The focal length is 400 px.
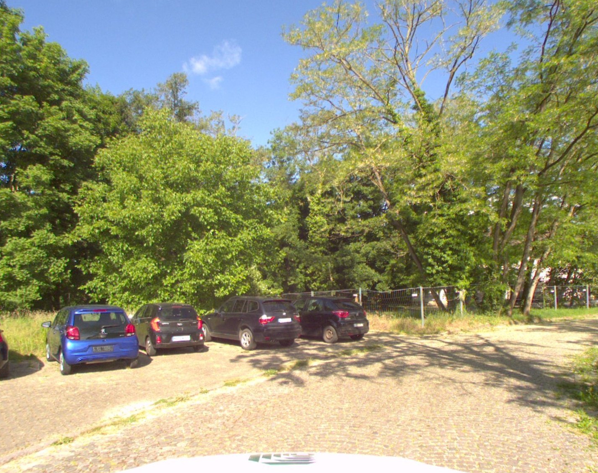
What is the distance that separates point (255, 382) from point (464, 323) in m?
14.3

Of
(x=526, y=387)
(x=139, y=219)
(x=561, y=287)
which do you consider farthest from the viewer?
(x=561, y=287)

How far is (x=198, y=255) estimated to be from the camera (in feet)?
58.2

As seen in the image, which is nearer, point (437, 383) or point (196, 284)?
point (437, 383)

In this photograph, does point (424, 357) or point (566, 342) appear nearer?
point (424, 357)

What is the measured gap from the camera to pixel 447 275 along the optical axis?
20450 mm

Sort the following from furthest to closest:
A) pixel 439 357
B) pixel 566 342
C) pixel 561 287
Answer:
pixel 561 287 → pixel 566 342 → pixel 439 357

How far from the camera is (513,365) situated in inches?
354

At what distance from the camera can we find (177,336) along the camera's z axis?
10931 mm

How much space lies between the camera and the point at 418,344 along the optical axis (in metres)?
13.2

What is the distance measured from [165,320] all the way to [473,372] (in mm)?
7739

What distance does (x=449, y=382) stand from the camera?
23.8ft

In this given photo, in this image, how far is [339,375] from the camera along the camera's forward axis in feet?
25.9

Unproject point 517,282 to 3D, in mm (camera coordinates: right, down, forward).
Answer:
(11487, 2477, 22026)

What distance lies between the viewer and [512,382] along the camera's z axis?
7301mm

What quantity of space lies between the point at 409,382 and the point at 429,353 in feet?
14.2

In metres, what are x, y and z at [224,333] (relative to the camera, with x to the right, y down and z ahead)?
(-2.54, 3.26, 13.30)

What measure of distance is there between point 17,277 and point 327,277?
2828cm

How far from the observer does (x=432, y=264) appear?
21051 millimetres

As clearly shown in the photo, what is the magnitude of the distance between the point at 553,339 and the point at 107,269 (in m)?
19.8

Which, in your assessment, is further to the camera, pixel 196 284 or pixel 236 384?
pixel 196 284

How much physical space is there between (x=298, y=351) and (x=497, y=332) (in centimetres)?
968

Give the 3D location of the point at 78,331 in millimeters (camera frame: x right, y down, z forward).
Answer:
(-4684, 1960, 8115)
